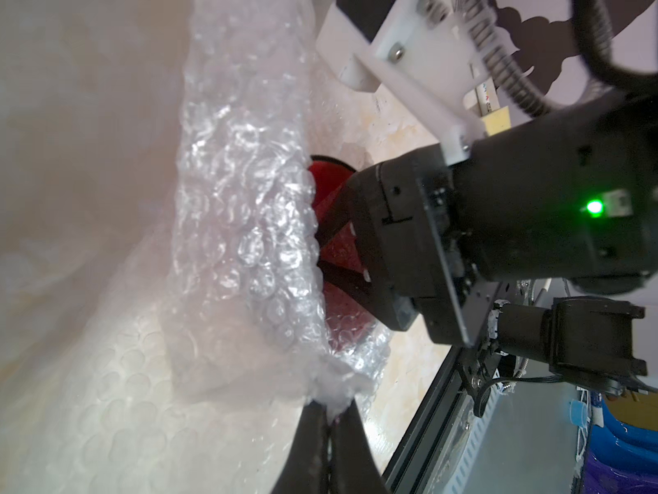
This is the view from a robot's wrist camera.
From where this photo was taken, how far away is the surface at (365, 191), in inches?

4.3

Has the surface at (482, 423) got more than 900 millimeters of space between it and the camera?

no

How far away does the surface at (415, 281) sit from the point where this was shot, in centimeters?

10.6

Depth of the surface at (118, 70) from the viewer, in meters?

0.152

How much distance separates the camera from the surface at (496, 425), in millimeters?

399

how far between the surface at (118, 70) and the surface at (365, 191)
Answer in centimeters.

15.9

